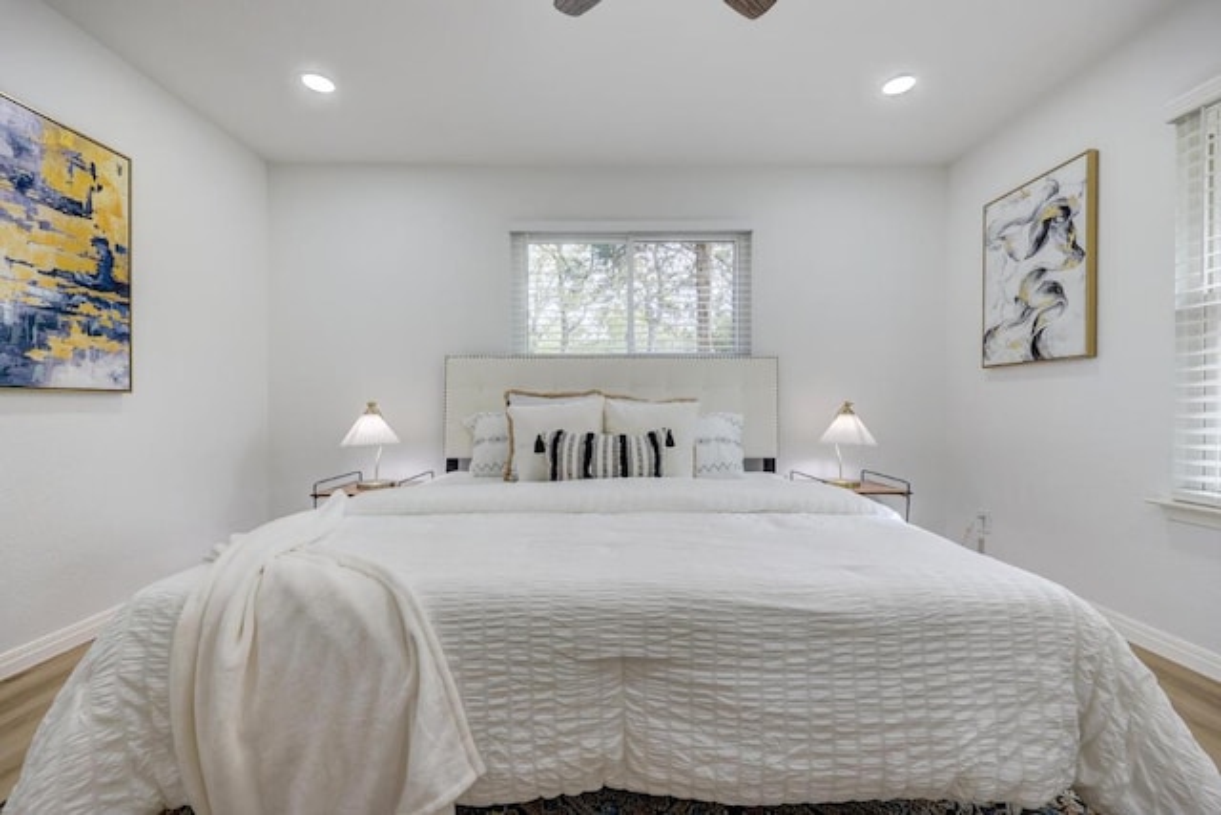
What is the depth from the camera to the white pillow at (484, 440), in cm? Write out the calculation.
Opposite edges: (485, 411), (491, 478)
Real size parallel to the image plane ≈ 35.5 cm
Apparent size = √((491 - 485)² + (478 - 411)²) = 67 px
Focal length ≈ 500 px
Depth = focal length × real size / apparent size = 500 × 35.5 / 67 = 264.9 cm
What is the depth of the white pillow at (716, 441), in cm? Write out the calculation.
Opposite edges: (719, 412), (719, 477)
Real size parallel to the image plane ≈ 34.9 cm
Apparent size = 477 - 412 = 65 px
Depth = focal length × real size / apparent size = 500 × 34.9 / 65 = 268.5 cm
